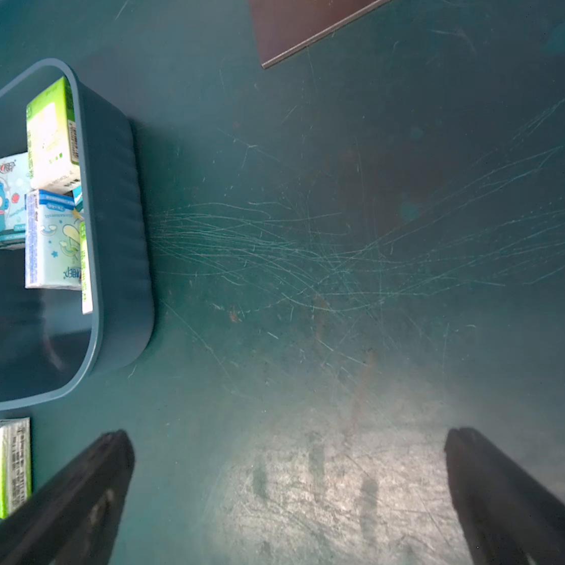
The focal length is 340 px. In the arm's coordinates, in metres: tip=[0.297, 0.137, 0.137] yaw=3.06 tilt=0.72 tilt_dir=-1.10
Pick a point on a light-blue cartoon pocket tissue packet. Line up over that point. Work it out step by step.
Light-blue cartoon pocket tissue packet: at (53, 261)
Where the gripper would land: (369, 378)
Error right in the picture ≈ -0.242 m
Error up in the picture ≈ 0.074 m
Picture right, in the arm's axes = (cos(yaw), sin(yaw)) = (cos(3.06), sin(3.06)) = (-0.997, 0.082)
Picture up, in the arm's axes = (-sin(yaw), cos(yaw)) = (-0.082, -0.997)
Move = error right · picture right + error up · picture up = -0.242 · (-0.997, 0.082) + 0.074 · (-0.082, -0.997) = (0.235, -0.094) m
Goal = tip + move = (0.297, 0.137) + (0.235, -0.094) = (0.532, 0.043) m
Length of the move = √(0.235² + (-0.094)²) = 0.253 m
Lined up before the move (within 0.02 m)? 0.253 ≥ 0.02, so no
